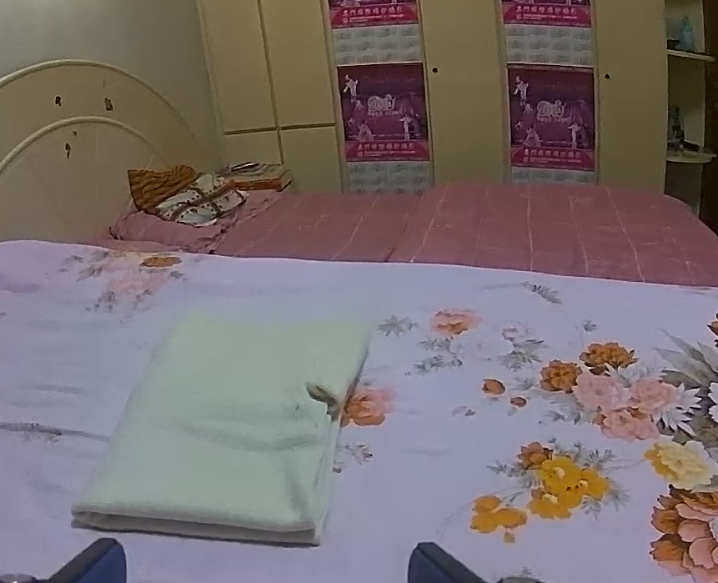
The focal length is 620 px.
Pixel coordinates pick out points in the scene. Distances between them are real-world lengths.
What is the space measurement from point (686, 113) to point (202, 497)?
322.5cm

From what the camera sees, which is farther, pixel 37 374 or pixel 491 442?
pixel 37 374

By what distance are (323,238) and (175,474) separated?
1519mm

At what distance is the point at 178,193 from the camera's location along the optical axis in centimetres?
212.1

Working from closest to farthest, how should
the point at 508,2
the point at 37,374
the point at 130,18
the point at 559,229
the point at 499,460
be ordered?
the point at 499,460 → the point at 37,374 → the point at 559,229 → the point at 130,18 → the point at 508,2

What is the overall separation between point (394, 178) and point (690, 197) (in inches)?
61.16

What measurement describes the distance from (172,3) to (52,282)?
82.39 inches

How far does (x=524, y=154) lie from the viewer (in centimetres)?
267.0

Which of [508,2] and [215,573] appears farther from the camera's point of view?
[508,2]

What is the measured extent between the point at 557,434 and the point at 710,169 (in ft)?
10.187

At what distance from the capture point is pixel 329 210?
86.22 inches

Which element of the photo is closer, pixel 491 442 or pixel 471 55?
pixel 491 442

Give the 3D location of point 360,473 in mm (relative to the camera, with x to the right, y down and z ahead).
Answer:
(2, 131, 436)

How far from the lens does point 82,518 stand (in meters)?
0.386

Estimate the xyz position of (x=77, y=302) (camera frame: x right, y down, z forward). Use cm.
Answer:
(-35.1, 0.5, 72.7)

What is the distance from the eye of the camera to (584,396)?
515 mm

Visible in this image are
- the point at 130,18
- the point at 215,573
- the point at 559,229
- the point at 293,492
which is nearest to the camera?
the point at 215,573

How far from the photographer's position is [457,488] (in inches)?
16.34

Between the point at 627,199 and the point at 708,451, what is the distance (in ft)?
5.771

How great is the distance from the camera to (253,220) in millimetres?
2150

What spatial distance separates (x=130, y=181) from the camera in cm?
203.2

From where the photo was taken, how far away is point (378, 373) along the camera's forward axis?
563mm

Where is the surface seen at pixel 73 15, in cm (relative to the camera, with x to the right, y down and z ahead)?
(-89.8, -97.1, 178.3)
